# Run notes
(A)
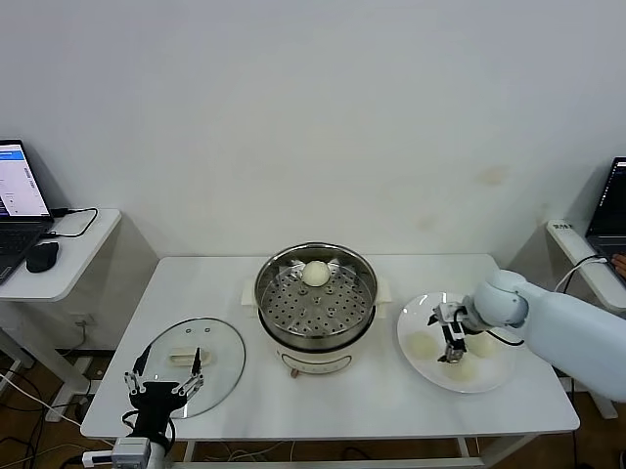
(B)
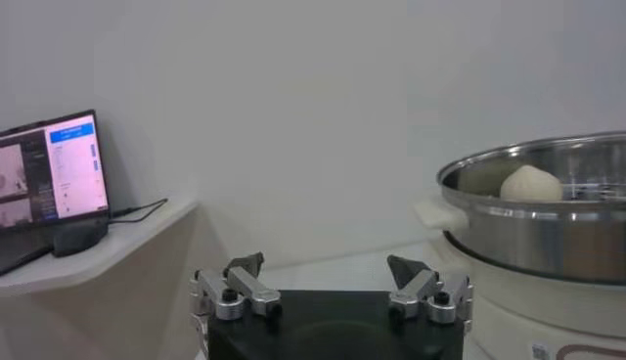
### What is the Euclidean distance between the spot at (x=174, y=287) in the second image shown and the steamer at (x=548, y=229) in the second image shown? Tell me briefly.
Approximately 82.8 centimetres.

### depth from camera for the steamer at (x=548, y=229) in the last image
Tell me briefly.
It's 28.3 centimetres away.

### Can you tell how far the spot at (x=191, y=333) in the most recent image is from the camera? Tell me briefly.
The spot at (x=191, y=333) in the most recent image sits about 86.7 centimetres away.

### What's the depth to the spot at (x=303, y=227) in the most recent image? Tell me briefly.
75.5 centimetres or so.

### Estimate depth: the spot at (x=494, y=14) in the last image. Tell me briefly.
Looks like 61.7 centimetres.

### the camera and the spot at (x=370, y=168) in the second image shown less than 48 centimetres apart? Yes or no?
No

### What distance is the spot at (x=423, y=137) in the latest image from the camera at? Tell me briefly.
It's roughly 68.0 centimetres from the lens.

